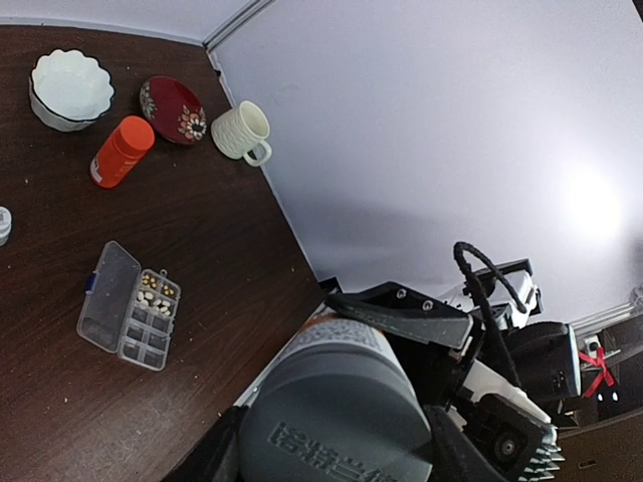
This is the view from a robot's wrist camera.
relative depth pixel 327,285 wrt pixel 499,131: 0.242 m
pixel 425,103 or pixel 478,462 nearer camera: pixel 478,462
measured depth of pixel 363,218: 0.772 m
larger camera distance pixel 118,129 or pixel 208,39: pixel 208,39
